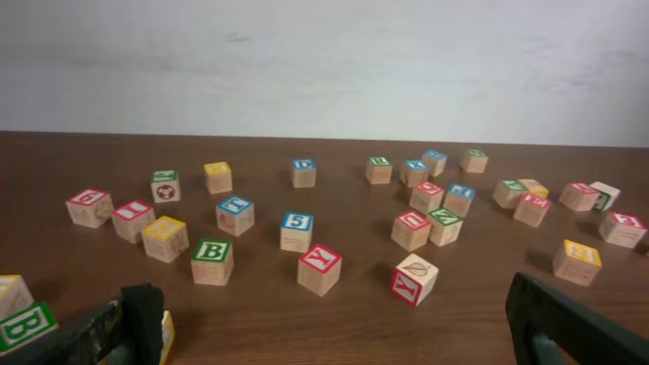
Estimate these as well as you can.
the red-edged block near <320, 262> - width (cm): 4
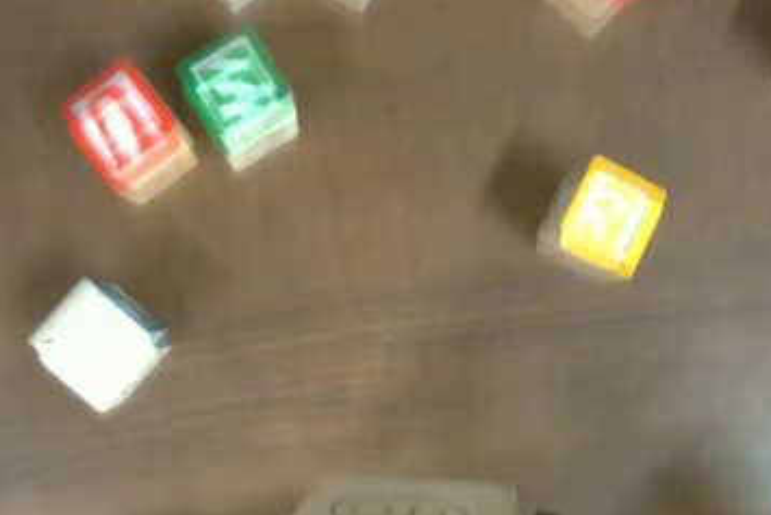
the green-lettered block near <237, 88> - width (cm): 3
